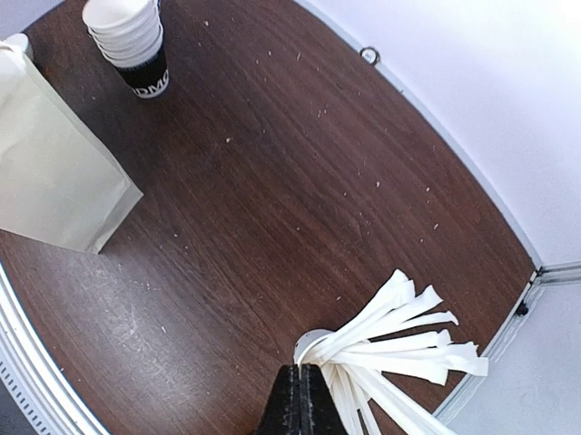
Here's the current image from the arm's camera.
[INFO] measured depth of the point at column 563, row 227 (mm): 390
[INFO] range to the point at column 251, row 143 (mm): 426
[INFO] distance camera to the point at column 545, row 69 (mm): 277
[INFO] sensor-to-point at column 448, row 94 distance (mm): 444
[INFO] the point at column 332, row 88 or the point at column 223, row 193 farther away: point at column 332, row 88
